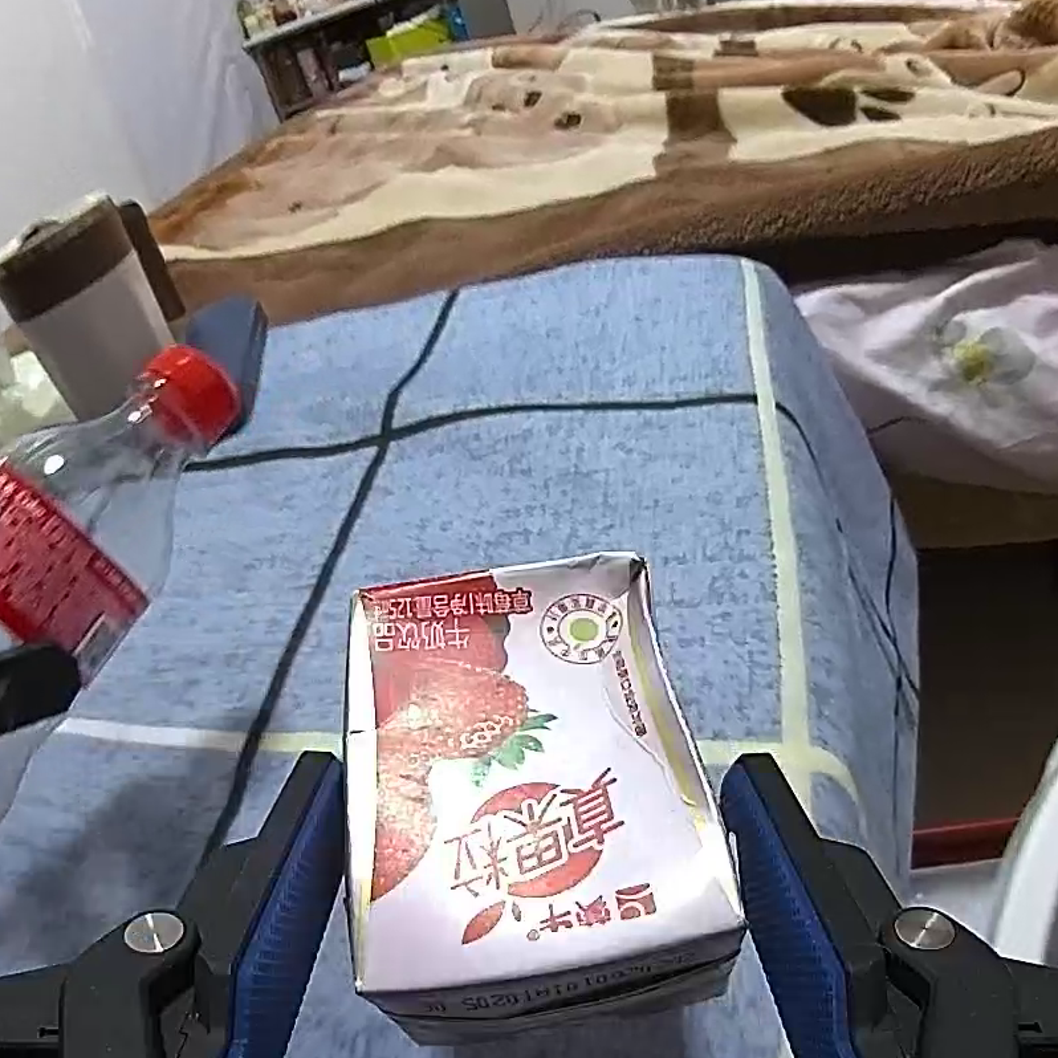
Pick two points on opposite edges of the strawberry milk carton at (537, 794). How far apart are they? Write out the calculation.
True size ≈ 4.9 cm
Endpoints: (349, 823), (701, 769)
Size in pixels = sqrt((701 - 349)^2 + (823 - 769)^2) = 356 px
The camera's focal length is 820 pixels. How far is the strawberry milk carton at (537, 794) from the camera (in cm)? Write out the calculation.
Distance = focal length * true size / size in pixels = 820 * 4.9 / 356 = 11.3 cm
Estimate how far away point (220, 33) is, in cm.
191.9
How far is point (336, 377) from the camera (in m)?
0.404
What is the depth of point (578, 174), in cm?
69.8
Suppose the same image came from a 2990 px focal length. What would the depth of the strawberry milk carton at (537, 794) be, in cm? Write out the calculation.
Distance = focal length * true size / size in pixels = 2990 * 4.9 / 356 = 41.2 cm
